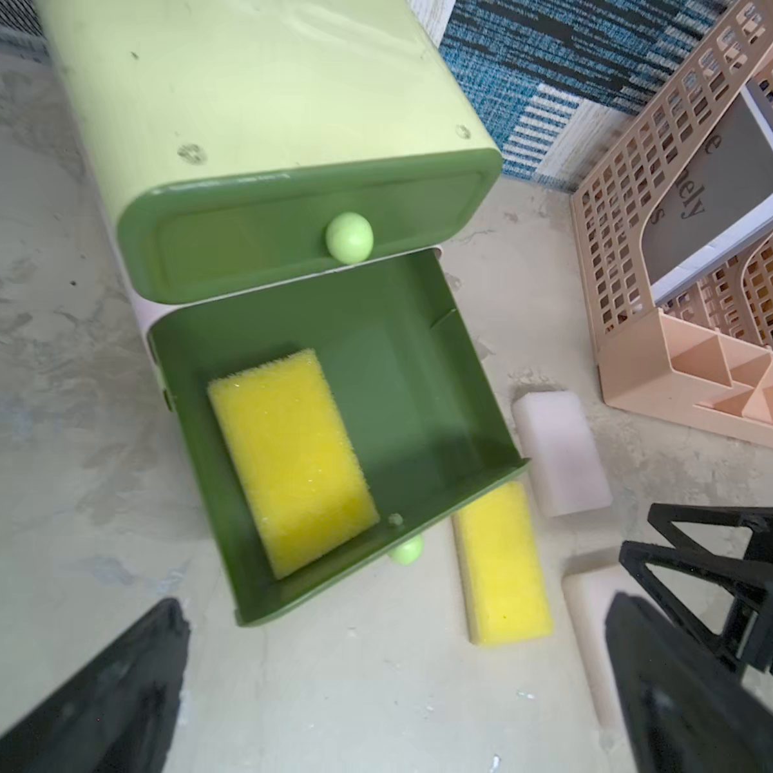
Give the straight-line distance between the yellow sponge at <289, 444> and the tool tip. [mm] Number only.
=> 178
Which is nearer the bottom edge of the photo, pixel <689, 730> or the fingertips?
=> pixel <689, 730>
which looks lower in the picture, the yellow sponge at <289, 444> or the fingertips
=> the fingertips
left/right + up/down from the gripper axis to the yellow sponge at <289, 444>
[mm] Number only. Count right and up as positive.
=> [-69, -63]
